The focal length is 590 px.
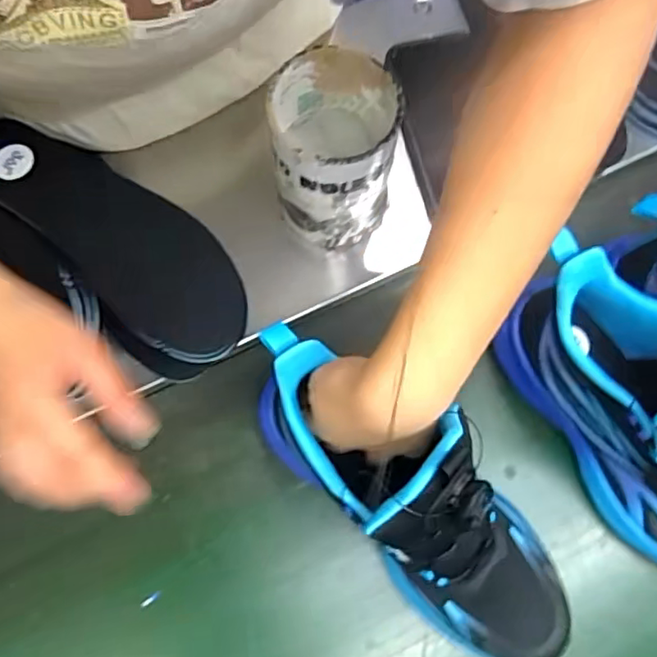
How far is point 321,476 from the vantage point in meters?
0.338

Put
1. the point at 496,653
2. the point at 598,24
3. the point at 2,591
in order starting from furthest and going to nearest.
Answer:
the point at 2,591, the point at 496,653, the point at 598,24

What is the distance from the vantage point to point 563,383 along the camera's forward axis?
39.2cm

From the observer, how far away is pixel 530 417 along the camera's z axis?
17.77 inches

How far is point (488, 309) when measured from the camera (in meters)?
0.271

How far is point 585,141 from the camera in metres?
0.243

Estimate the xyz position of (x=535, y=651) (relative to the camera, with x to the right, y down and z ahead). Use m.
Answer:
(0.125, 0.196, 0.356)

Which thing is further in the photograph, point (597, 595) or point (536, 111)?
point (597, 595)

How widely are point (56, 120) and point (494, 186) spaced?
0.305m

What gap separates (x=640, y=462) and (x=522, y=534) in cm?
8.9

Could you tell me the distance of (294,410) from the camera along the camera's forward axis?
1.159 ft

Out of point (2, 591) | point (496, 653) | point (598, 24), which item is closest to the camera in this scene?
point (598, 24)

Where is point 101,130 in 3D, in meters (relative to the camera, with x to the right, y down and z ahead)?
(-0.162, -0.141, 0.419)

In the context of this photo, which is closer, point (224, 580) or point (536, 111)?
point (536, 111)

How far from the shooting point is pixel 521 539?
0.373 metres

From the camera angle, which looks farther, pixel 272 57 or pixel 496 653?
pixel 272 57

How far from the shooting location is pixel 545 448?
0.444 metres

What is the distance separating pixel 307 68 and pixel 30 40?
184mm

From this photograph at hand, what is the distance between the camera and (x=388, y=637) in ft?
1.327

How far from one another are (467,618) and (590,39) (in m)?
0.316

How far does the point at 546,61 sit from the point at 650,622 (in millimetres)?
388

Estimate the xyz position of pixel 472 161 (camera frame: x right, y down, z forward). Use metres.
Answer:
(0.062, -0.072, 0.257)

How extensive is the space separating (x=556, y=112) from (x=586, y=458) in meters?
0.271
